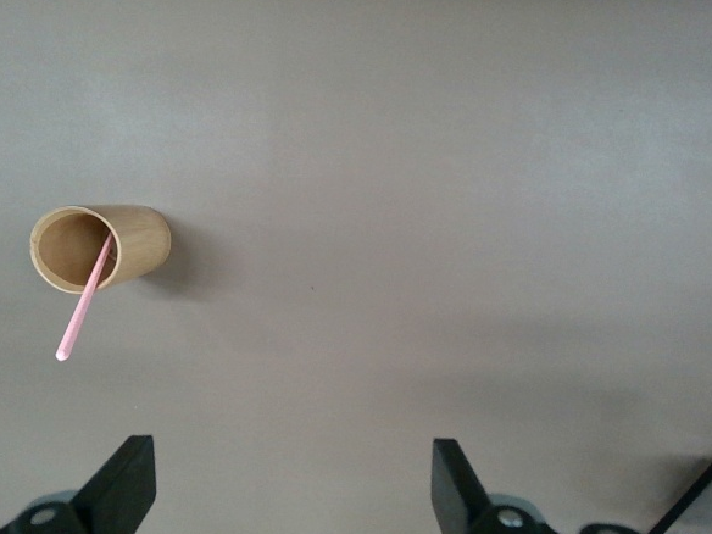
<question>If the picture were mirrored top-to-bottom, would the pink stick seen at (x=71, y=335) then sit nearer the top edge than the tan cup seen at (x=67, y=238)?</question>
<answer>yes</answer>
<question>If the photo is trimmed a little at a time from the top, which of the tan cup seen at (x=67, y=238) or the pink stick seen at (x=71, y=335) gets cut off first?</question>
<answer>the tan cup</answer>
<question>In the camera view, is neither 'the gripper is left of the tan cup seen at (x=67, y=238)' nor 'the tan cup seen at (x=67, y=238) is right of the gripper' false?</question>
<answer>no</answer>
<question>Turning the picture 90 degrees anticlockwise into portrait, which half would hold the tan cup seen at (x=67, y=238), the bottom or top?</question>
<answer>bottom</answer>
